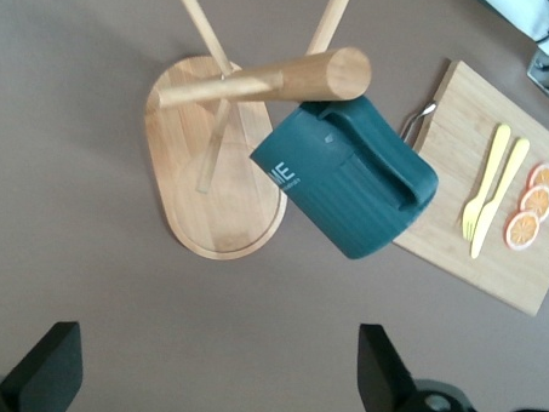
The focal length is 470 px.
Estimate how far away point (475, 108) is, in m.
0.602
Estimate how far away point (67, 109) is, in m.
0.450
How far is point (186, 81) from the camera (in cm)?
48.0
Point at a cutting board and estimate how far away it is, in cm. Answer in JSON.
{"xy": [456, 137], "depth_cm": 59.8}
